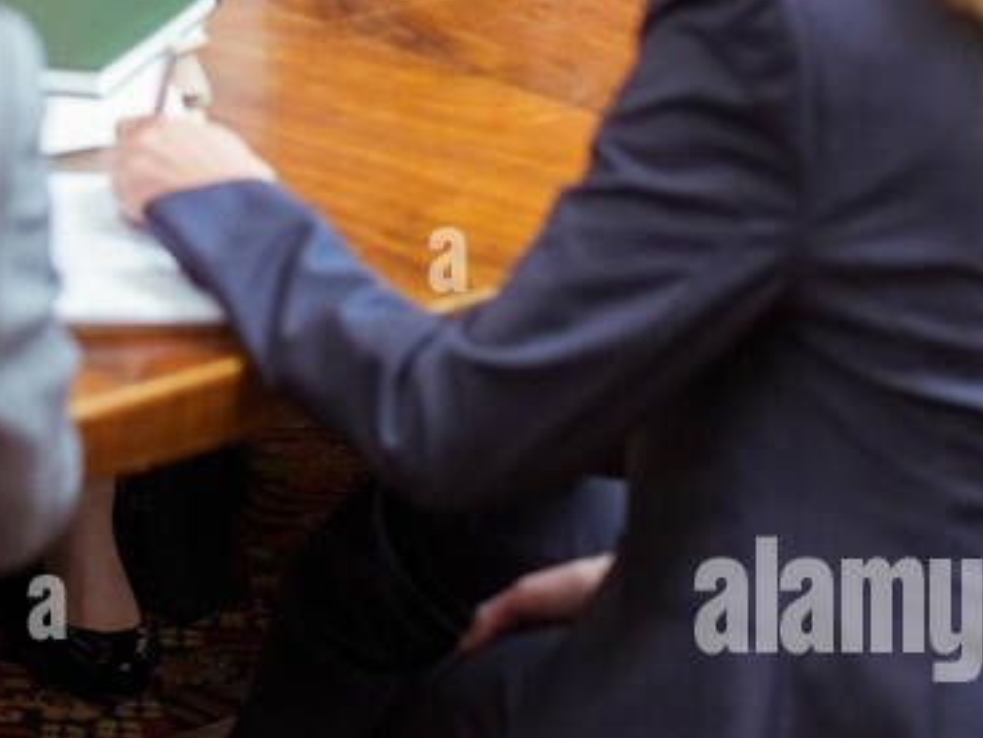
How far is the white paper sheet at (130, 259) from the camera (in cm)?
195.0
